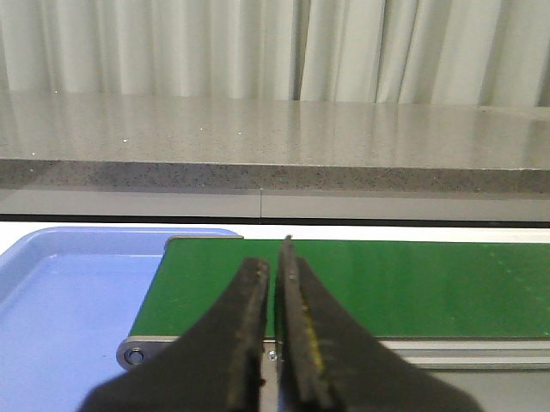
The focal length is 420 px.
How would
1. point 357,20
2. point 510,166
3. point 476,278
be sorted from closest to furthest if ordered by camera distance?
point 476,278, point 510,166, point 357,20

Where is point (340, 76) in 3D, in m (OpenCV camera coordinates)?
(0.172, -0.291, 1.116)

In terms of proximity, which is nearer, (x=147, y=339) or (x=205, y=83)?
(x=147, y=339)

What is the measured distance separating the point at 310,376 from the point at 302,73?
1096 millimetres

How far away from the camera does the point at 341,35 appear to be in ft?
3.515

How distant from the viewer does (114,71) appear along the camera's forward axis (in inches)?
42.74

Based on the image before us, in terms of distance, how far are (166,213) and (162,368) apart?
58.4cm

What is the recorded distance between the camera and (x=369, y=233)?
0.604 meters

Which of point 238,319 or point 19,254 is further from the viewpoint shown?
point 19,254

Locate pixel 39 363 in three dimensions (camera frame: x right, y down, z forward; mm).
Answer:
(-200, 150, 360)

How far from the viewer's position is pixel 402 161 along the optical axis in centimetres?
62.3

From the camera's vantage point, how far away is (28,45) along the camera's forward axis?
104.9cm

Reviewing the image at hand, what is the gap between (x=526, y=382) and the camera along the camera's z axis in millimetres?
321

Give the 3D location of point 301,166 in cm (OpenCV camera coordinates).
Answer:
(3.6, -3.0, 59.8)

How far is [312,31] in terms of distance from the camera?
106.3 cm

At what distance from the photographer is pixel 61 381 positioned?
343 mm

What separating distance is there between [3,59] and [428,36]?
1071mm

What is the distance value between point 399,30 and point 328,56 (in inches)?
7.32

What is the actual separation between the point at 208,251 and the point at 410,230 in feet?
1.090

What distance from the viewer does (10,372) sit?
348 millimetres

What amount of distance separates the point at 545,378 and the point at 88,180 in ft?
1.864

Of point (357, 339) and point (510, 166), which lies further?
point (510, 166)

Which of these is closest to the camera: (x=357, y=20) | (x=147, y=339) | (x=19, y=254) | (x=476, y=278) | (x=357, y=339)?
(x=357, y=339)
